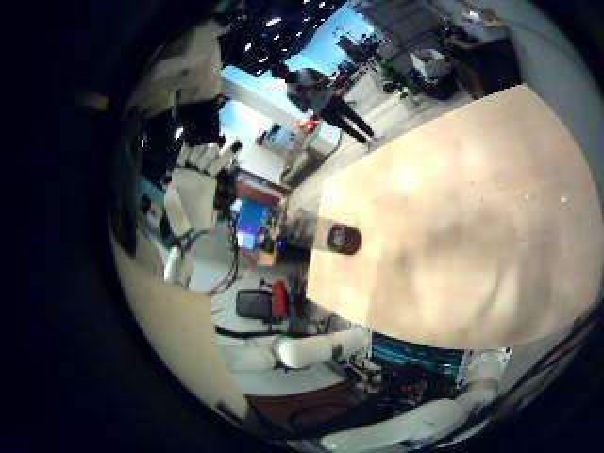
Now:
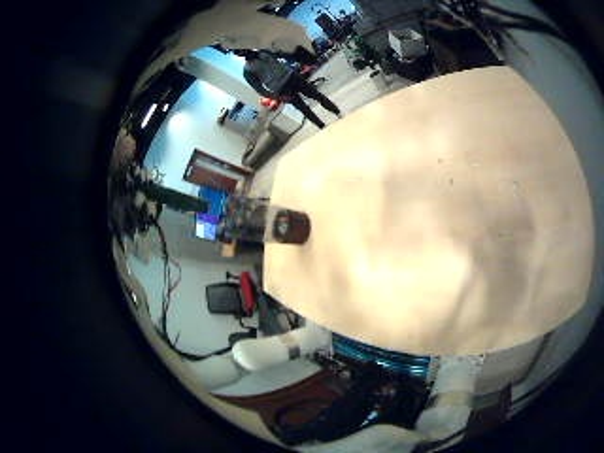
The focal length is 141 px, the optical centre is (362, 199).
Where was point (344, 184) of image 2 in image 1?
[391, 203]
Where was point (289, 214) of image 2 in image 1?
[344, 227]
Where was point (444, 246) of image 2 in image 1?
[478, 253]
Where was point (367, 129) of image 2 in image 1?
[409, 155]
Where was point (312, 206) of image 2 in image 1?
[361, 221]
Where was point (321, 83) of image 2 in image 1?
[353, 106]
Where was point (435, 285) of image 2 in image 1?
[471, 287]
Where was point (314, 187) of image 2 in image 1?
[363, 206]
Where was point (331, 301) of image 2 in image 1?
[377, 305]
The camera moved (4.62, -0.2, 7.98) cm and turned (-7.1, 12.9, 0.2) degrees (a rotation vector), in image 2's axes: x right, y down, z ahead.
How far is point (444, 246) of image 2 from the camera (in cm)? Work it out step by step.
Same point in image 1: (478, 253)
Lens distortion: too large to triangulate
Estimated depth: about 24.4 cm
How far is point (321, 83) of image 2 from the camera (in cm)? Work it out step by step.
Same point in image 1: (353, 106)
Lens distortion: too large to triangulate
Estimated depth: about 277.8 cm
